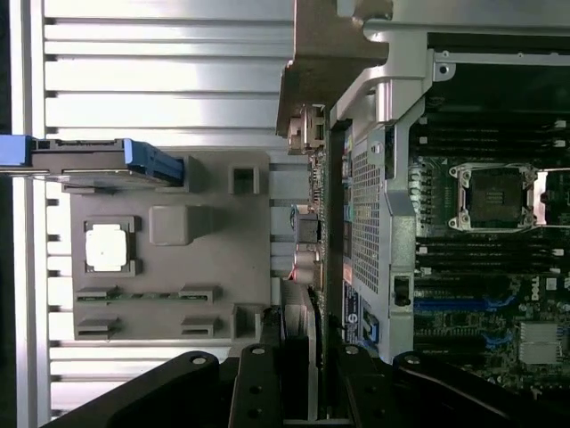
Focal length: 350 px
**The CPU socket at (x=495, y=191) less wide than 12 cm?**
yes

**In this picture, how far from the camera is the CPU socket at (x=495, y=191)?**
The camera is 0.38 m from the CPU socket at (x=495, y=191).

